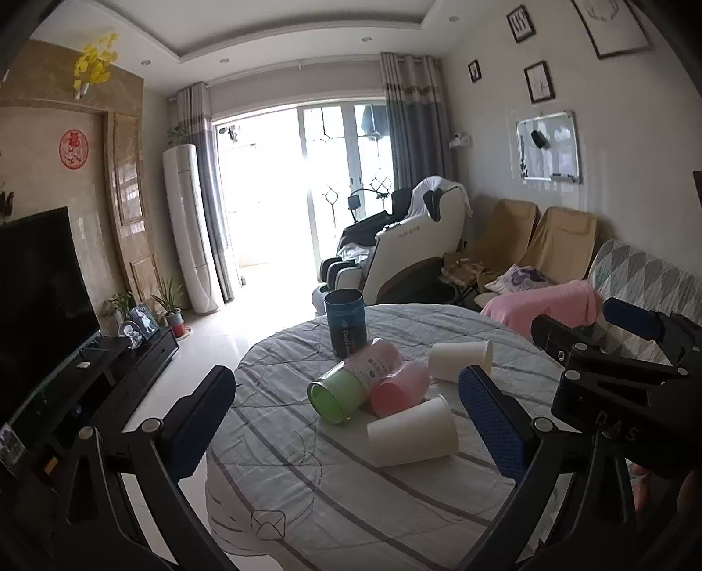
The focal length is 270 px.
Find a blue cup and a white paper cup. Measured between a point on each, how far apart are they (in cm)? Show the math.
Blue cup: pixel (345, 306), depth: about 42.6 cm
White paper cup: pixel (420, 433), depth: about 23.2 cm
Difference in the image plane: about 13.7 cm
Depth difference = 42.6 - 23.2 = 19.4 cm
Distance = sqrt(difference in the image plane^2 + depth difference^2) = sqrt(13.7^2 + 19.4^2) = 23.7 cm
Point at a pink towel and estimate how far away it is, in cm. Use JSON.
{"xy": [571, 302], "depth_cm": 84.7}
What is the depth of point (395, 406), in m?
0.310
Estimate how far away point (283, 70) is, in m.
2.156
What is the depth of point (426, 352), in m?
0.451
